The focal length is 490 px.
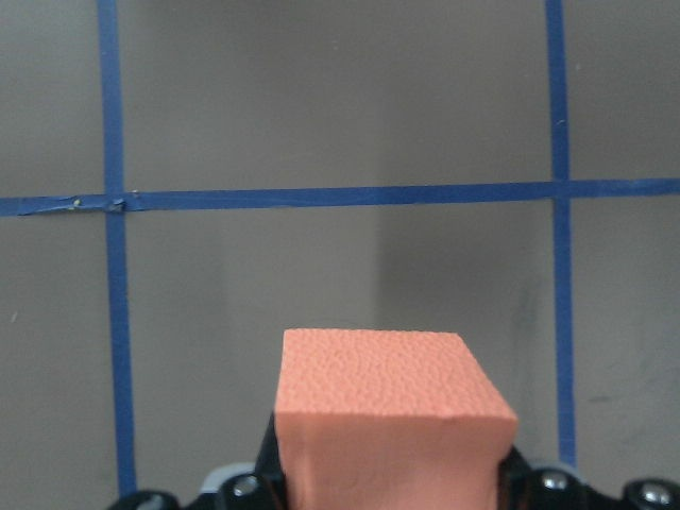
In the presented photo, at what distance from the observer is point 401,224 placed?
0.272 meters

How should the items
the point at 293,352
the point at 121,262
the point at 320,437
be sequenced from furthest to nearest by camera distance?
1. the point at 121,262
2. the point at 293,352
3. the point at 320,437

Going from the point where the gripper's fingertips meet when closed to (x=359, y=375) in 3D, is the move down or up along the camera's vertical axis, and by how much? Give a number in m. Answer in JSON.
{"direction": "up", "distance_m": 0.025}

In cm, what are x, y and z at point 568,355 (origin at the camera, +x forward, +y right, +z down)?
(27.8, 12.8, 5.7)

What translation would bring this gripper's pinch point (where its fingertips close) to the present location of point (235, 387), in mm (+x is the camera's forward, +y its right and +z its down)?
(109, -70, 14)

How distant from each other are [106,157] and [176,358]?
0.114 meters

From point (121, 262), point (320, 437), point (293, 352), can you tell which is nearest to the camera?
point (320, 437)

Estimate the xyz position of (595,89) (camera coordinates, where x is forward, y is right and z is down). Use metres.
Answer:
(0.274, 0.141, -0.092)

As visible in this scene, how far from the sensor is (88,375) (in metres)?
0.265

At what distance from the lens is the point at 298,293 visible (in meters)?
0.270

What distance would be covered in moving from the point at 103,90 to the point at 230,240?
0.104 meters

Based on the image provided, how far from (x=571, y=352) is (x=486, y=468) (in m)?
0.188

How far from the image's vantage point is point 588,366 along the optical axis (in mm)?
279

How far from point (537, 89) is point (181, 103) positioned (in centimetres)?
19.4

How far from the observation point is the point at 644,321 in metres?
0.280

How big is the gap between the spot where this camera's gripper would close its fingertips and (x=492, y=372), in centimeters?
13.7

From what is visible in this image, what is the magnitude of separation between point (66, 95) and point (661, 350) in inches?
14.05

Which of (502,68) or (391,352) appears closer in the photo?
(391,352)

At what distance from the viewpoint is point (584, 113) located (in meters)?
0.275

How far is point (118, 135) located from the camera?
0.863ft

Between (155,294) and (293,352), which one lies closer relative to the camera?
(293,352)

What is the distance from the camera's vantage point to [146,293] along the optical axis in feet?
0.872

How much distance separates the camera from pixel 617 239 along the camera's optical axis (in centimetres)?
27.8

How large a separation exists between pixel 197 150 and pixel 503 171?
0.549 feet

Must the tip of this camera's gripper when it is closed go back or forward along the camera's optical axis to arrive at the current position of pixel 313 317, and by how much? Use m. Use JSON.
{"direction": "forward", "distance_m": 0.110}

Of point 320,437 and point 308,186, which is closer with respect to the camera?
point 320,437

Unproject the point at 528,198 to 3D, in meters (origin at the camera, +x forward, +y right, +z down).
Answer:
(0.275, 0.103, -0.032)
